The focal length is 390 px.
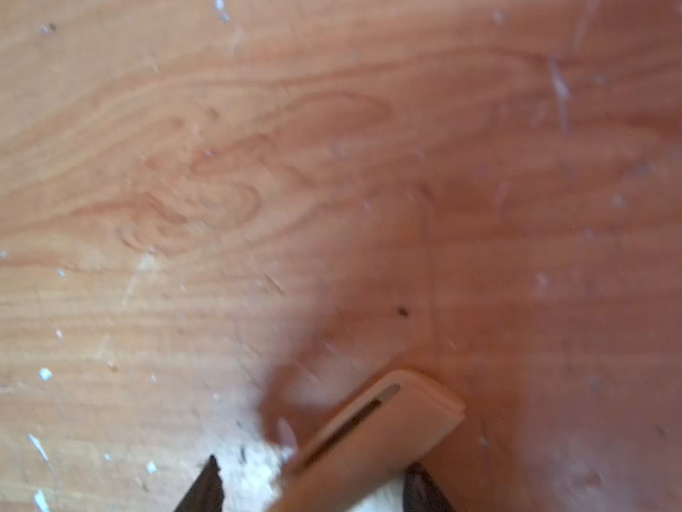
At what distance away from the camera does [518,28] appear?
82 millimetres

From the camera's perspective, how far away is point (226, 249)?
0.337ft

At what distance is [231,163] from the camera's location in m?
0.100

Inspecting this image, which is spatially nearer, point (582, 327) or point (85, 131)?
point (582, 327)

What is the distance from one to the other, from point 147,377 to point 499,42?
12.2 centimetres

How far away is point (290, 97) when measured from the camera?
9.5 centimetres

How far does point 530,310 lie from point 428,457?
0.041 metres

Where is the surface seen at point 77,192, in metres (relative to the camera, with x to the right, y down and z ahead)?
(-0.080, -0.018, 0.113)

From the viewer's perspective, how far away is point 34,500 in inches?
5.19

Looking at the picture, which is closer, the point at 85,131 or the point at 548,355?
the point at 548,355

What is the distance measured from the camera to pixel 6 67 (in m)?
0.114

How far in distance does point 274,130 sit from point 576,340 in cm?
8.1

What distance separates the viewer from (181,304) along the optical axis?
0.355ft

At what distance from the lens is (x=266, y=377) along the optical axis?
10.4cm

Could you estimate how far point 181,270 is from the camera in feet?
0.351

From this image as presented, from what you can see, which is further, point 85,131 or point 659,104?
point 85,131

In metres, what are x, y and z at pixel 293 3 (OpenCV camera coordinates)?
(-0.011, -0.055, 0.092)

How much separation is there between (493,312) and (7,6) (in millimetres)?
159

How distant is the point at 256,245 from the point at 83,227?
0.058 m

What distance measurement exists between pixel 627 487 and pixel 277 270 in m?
0.089

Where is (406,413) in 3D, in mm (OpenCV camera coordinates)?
(15, 35, 94)
